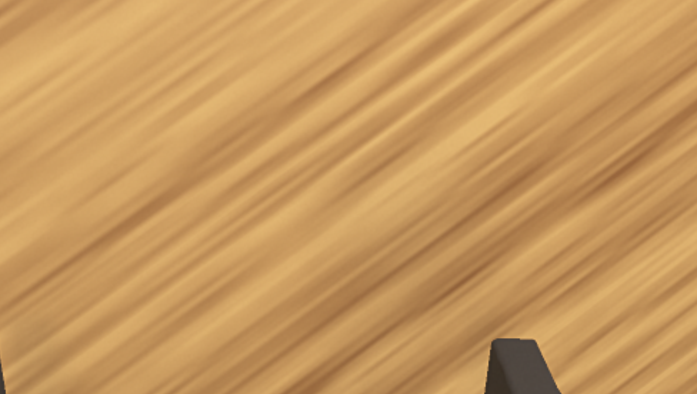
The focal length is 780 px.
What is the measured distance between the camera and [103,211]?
159 millimetres

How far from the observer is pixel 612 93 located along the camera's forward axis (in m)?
0.187

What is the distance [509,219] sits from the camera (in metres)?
0.188

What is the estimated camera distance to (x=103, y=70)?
0.152 meters

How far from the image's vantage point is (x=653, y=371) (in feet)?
0.702

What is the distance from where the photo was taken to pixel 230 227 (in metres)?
0.168

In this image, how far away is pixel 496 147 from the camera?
18.2 cm

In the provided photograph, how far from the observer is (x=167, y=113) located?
157 mm

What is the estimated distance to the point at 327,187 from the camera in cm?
17.2
